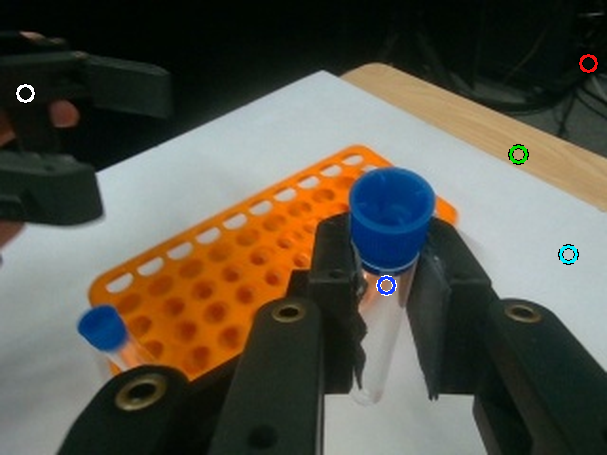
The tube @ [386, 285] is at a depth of 8.0 centimetres.
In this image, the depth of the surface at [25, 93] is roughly 20.1 centimetres.
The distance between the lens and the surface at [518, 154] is 42.1 centimetres.
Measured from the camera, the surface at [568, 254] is 30.1 centimetres away.
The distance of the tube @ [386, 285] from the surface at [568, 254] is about 29.1 centimetres.
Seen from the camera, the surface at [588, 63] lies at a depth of 146.8 centimetres.
